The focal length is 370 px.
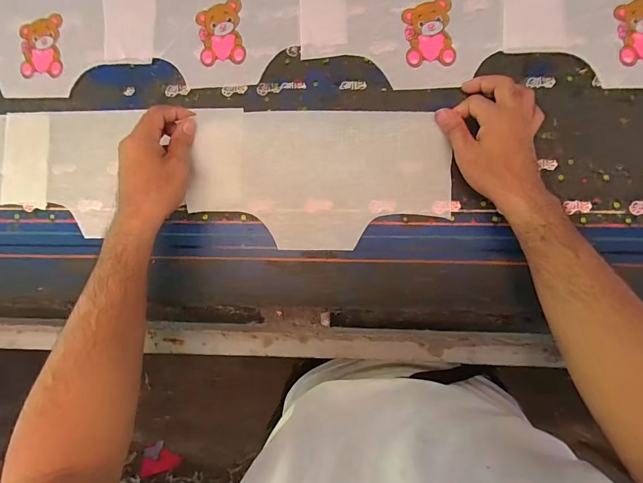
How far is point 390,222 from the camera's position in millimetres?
463

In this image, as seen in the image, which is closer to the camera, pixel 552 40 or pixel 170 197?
pixel 170 197

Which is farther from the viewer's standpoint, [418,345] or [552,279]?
[418,345]

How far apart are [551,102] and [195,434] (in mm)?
1793

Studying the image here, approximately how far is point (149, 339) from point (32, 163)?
29.0 cm

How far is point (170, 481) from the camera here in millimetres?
1516

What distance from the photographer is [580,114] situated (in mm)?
454

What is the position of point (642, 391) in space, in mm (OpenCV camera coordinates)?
(256, 120, 295)

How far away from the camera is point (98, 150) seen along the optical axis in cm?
50.2

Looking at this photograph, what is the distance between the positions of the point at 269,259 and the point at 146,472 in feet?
5.069

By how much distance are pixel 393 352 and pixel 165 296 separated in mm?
319

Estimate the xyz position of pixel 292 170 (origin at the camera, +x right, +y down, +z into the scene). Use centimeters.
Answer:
(-3.7, -9.0, 46.5)

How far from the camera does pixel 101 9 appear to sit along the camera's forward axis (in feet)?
1.671

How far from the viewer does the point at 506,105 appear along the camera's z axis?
39.9cm

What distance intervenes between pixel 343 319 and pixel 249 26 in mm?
423

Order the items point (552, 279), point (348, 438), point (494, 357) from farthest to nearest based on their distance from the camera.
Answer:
point (494, 357) > point (552, 279) > point (348, 438)

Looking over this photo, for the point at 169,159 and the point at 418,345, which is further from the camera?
the point at 418,345

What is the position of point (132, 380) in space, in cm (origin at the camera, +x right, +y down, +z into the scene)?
(-18.8, 13.7, 35.8)

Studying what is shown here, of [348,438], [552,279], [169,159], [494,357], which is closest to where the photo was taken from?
[348,438]

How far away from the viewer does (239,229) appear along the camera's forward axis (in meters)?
0.474

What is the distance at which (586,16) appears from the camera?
0.465 meters

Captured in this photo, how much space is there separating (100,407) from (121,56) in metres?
0.448

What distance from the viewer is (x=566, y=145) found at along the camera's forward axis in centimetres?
45.3
